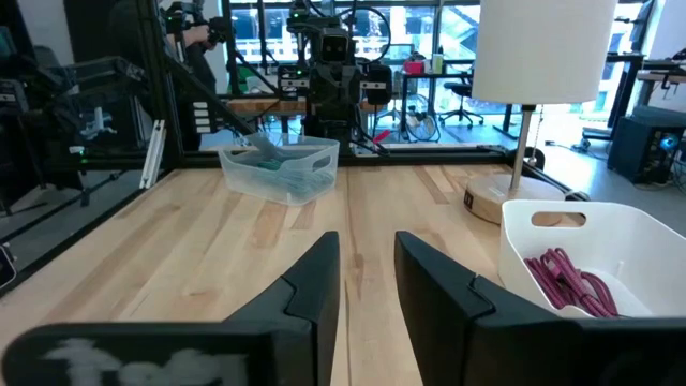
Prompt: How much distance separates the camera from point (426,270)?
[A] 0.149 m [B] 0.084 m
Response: [B] 0.084 m

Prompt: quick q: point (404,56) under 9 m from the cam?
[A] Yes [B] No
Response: [A] Yes

